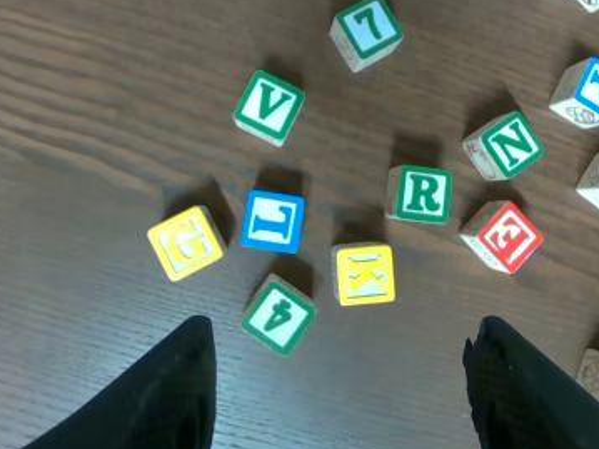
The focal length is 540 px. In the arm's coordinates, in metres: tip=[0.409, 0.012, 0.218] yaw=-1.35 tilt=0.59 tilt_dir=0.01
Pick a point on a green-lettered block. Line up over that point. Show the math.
Green-lettered block: at (281, 309)
Going straight down, the gripper lands at: (281, 259)
Error right in the picture: about -0.001 m
Error up in the picture: about -0.024 m
Picture right, in the arm's axes = (cos(yaw), sin(yaw)) = (cos(-1.35), sin(-1.35)) = (0.219, -0.976)
Picture up, in the arm's axes = (-sin(yaw), cos(yaw)) = (0.976, 0.219)
Move = error right * picture right + error up * picture up = -0.001 * (0.219, -0.976) + (-0.024) * (0.976, 0.219) = (-0.024, -0.004) m
Goal = tip + move = (0.409, 0.012) + (-0.024, -0.004) = (0.385, 0.008) m
Length of the move = sqrt((-0.024)^2 + (-0.004)^2) = 0.024 m
Already lined up (within 0.02 m)? 0.024 >= 0.02, so no
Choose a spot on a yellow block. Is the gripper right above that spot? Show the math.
Yellow block: at (189, 246)
Going straight down, the gripper lands at: (281, 259)
Error right in the picture: about -0.049 m
Error up in the picture: about 0.008 m
Picture right, in the arm's axes = (cos(yaw), sin(yaw)) = (cos(-1.35), sin(-1.35)) = (0.219, -0.976)
Picture up, in the arm's axes = (-sin(yaw), cos(yaw)) = (0.976, 0.219)
Move = error right * picture right + error up * picture up = -0.049 * (0.219, -0.976) + 0.008 * (0.976, 0.219) = (-0.003, 0.050) m
Goal = tip + move = (0.409, 0.012) + (-0.003, 0.050) = (0.406, 0.062) m
Length of the move = sqrt((-0.003)^2 + 0.050^2) = 0.050 m
Lined up (within 0.02 m)? 0.050 >= 0.02, so no
